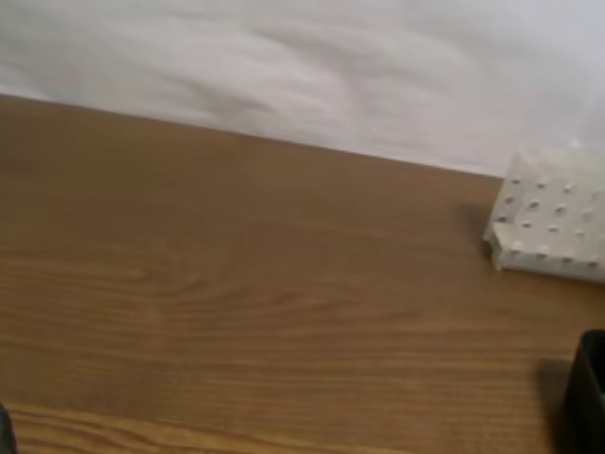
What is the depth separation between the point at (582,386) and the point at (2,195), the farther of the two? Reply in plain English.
The point at (2,195) sits 4.9 in further back.
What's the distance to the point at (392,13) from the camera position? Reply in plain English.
About 22.5 in from the camera.
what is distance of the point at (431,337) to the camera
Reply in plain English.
Depth: 15.6 in.
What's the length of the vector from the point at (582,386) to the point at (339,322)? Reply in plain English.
Roughly 5.8 in.
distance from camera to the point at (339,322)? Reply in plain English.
Roughly 15.6 in from the viewpoint.
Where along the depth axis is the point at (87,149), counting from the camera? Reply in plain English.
About 21.5 in.
